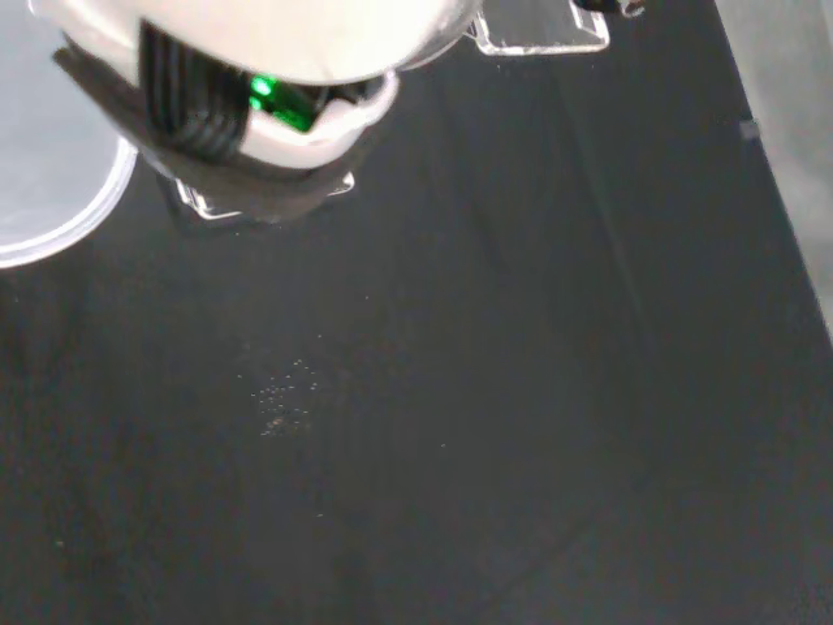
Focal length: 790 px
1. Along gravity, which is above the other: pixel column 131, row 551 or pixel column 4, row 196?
pixel column 4, row 196
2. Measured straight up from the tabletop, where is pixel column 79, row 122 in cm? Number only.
14.1
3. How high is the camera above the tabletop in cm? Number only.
32.6
